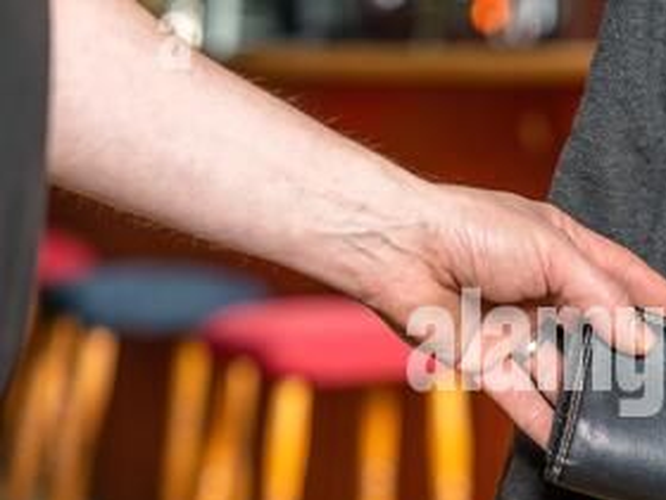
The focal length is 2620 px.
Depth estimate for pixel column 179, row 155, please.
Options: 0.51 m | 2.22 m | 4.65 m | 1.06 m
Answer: 2.22 m
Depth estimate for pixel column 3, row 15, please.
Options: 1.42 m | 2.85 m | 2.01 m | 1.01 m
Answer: 2.01 m
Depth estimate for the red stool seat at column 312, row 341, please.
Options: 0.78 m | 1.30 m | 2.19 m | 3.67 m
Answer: 3.67 m
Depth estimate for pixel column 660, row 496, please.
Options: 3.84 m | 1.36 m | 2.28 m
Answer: 2.28 m
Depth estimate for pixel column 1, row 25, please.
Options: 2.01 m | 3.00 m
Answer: 2.01 m
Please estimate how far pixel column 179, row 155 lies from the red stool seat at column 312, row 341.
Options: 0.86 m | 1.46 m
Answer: 1.46 m
